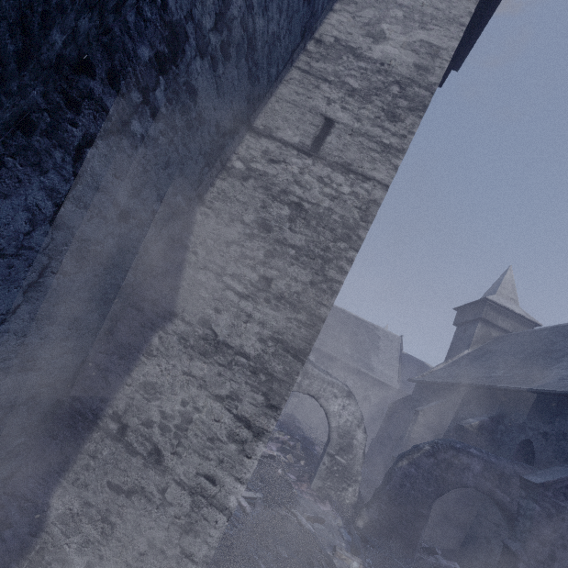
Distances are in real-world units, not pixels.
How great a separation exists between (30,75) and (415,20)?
22.6ft

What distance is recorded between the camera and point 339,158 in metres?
4.77

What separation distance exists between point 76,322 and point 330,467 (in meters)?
10.7

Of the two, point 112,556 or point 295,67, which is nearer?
point 112,556

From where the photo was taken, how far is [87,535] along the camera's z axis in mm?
3350

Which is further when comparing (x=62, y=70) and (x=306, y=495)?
(x=306, y=495)

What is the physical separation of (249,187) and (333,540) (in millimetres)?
9395

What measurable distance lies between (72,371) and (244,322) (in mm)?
2145

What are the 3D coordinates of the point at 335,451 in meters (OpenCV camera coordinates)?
(1.94, 6.28, 11.11)

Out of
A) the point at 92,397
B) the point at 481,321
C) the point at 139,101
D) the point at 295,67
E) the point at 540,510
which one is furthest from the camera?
the point at 481,321

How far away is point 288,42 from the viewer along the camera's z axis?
4.81 meters

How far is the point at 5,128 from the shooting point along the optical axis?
1881 millimetres

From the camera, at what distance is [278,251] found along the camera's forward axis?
4308 mm

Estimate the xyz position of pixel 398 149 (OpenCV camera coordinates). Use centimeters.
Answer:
(190, -224, 482)

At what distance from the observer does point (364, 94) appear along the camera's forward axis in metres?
5.14

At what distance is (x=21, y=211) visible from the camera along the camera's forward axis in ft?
7.37

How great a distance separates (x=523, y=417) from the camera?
456 inches

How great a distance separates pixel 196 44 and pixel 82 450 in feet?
15.7

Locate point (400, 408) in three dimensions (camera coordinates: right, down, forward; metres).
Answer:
(8.47, 9.05, 21.35)

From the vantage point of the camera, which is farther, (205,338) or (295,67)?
(295,67)

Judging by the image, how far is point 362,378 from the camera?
29735 mm

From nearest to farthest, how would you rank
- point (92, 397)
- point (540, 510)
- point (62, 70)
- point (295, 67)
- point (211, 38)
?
point (62, 70) → point (211, 38) → point (92, 397) → point (295, 67) → point (540, 510)

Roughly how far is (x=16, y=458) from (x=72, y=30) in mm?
4275
